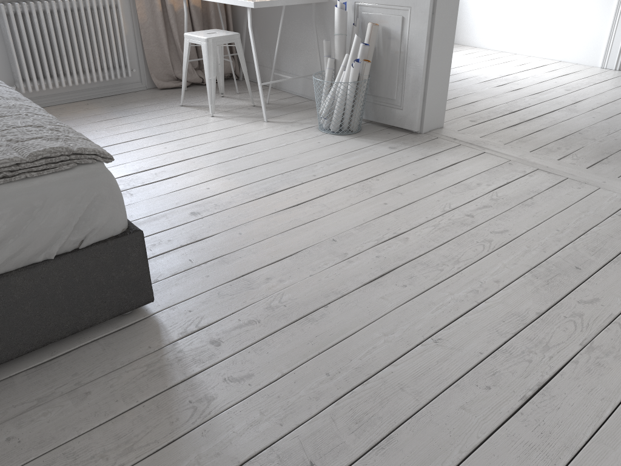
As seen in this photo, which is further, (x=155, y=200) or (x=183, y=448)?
(x=155, y=200)

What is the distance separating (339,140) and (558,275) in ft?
5.69

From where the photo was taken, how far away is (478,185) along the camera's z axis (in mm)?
2815

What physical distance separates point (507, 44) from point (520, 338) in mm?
5220

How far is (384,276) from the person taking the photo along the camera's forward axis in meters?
2.05

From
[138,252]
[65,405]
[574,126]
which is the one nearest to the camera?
[65,405]

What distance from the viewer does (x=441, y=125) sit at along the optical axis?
3.67 metres

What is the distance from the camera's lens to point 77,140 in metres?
1.69

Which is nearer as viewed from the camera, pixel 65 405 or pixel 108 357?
pixel 65 405

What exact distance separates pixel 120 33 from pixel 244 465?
12.5 ft

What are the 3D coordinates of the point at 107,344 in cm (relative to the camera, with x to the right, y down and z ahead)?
(-65, 36, 171)

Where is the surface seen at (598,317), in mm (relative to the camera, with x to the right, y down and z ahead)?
(988, 294, 1842)

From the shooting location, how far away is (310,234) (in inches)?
92.4

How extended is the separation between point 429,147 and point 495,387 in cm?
203

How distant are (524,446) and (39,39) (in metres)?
3.94

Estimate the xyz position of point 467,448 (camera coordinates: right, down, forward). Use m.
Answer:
(0.40, 0.55, 1.37)

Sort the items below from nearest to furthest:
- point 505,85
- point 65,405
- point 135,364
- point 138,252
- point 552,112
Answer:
point 65,405, point 135,364, point 138,252, point 552,112, point 505,85

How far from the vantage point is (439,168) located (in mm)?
3015

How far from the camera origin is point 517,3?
5855 mm

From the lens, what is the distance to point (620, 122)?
12.4ft

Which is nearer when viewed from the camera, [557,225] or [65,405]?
[65,405]

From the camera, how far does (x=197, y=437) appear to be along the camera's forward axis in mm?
1391

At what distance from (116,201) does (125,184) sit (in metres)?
1.24
